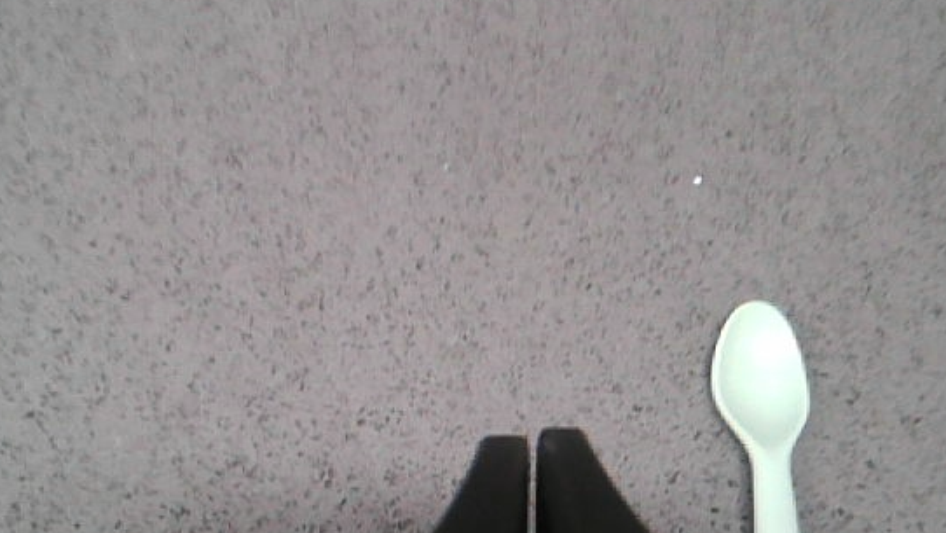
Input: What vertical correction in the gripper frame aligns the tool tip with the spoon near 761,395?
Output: down: 7.7 centimetres
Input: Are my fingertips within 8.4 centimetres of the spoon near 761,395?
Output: nope
